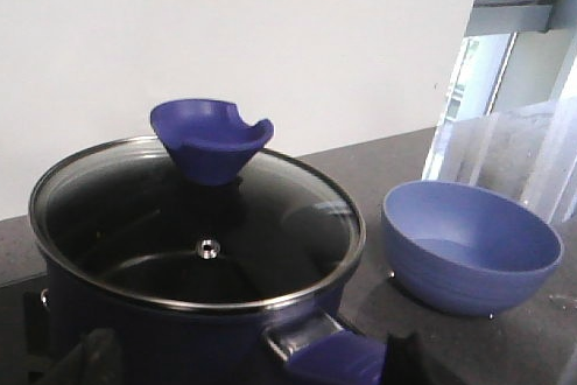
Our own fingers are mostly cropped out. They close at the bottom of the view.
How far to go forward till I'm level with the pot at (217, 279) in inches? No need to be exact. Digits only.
5
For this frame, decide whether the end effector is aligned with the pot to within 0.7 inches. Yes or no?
No.
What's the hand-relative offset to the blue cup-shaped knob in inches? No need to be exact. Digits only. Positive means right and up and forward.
[-1, 0, 7]
